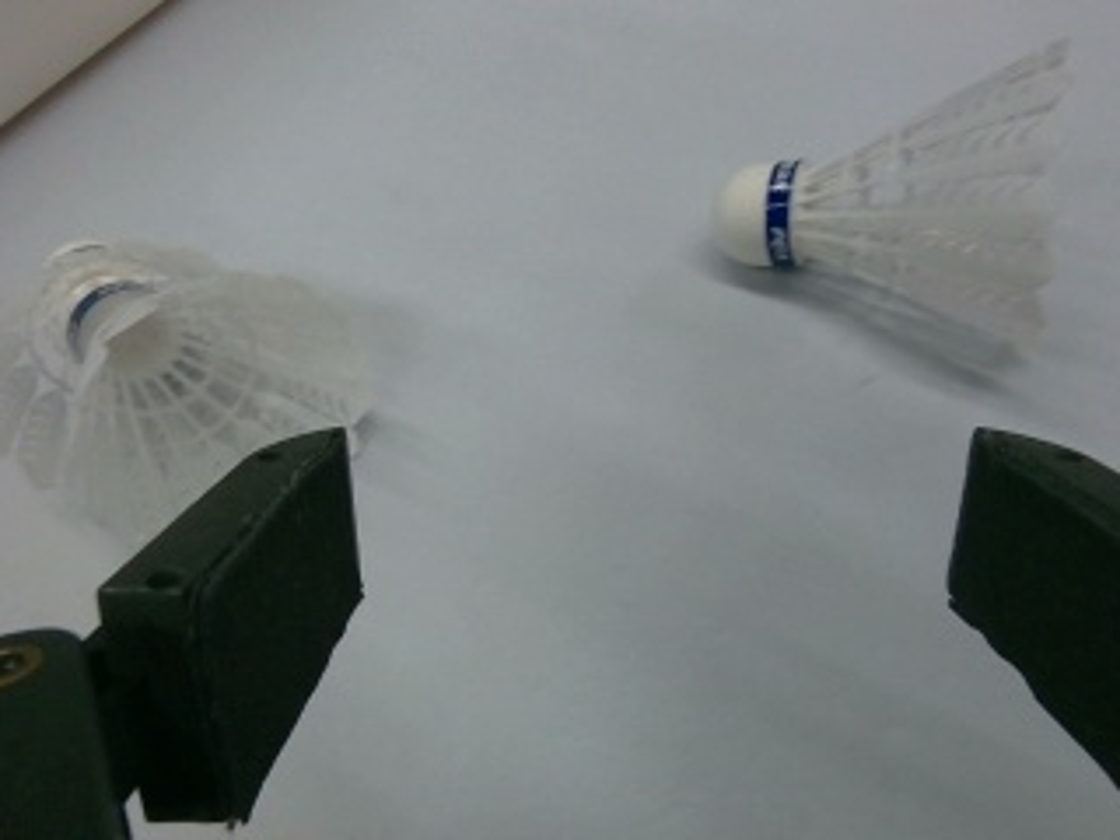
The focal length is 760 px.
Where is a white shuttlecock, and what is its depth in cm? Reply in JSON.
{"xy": [918, 218], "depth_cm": 15.8}
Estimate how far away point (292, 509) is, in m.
0.081
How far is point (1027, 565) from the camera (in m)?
0.086
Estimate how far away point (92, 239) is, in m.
0.241
